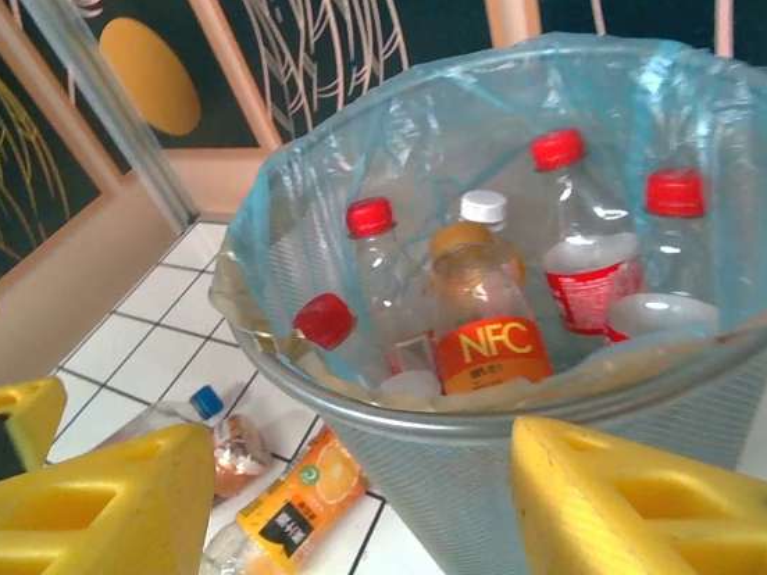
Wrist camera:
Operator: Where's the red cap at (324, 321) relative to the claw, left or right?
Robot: Left
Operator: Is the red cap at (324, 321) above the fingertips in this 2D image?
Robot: Yes
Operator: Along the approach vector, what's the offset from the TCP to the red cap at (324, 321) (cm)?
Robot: Roughly 17.1 centimeters
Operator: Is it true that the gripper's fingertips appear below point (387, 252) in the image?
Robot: Yes
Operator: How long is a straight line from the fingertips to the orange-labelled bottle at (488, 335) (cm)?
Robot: Roughly 20.6 centimeters
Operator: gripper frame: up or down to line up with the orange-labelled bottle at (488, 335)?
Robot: Down
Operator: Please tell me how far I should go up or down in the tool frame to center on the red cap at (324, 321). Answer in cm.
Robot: 9.0 centimeters down
